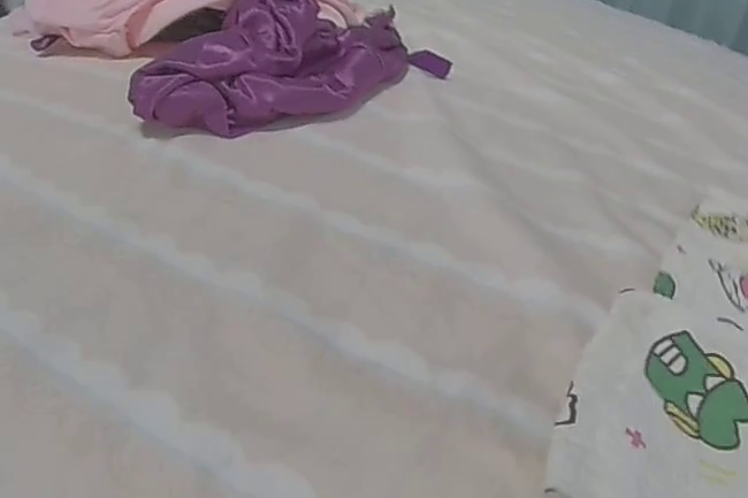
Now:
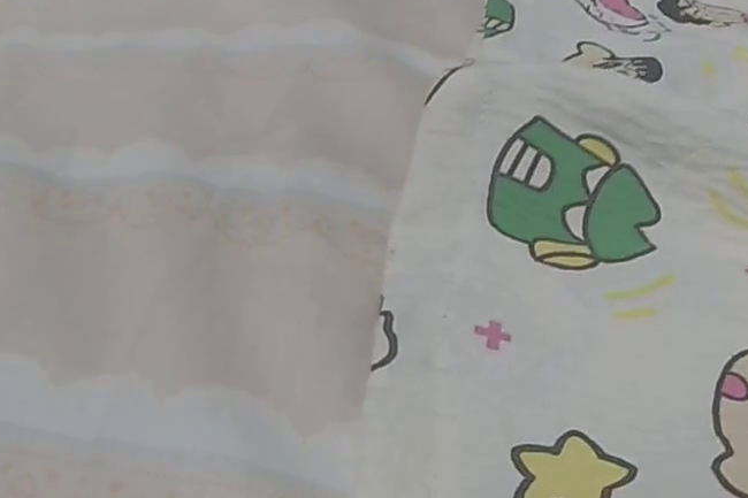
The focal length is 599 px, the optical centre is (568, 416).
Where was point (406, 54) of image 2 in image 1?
[592, 314]
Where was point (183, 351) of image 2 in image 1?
out of view
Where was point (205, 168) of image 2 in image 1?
[440, 377]
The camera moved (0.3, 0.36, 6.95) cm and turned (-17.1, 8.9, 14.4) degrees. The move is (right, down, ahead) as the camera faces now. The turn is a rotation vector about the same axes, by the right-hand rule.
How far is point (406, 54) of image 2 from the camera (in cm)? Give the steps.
Same point in image 1: (592, 314)
Lens distortion: too large to triangulate
Estimated depth ≈ 18.6 cm
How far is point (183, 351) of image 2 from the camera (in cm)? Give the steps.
Same point in image 1: out of view, so can't triangulate
Estimated depth ≈ 11.2 cm
